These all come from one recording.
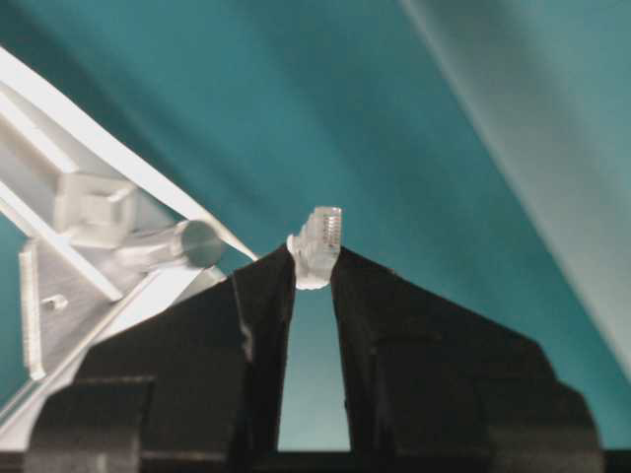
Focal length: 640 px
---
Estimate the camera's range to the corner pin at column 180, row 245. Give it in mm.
147 millimetres or so.

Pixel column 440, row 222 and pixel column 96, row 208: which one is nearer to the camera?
It looks like pixel column 96, row 208 is nearer.

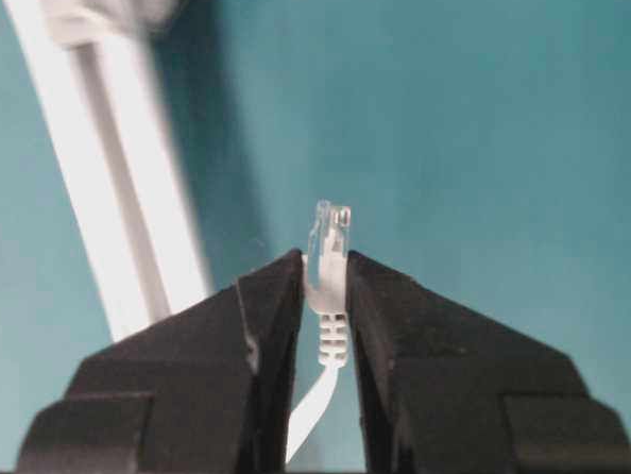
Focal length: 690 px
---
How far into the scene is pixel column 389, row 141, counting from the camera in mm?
Maybe 232 millimetres.

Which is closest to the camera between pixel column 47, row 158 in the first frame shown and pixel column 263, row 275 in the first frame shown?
I'd say pixel column 263, row 275 in the first frame shown.

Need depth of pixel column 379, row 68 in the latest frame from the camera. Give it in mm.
That's 228 millimetres.

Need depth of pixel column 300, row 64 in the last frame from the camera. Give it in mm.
224 millimetres, roughly.

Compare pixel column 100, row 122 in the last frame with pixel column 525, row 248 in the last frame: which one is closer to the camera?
Pixel column 100, row 122 in the last frame is nearer the lens.

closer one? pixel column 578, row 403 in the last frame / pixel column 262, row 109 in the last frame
Pixel column 578, row 403 in the last frame, I think.

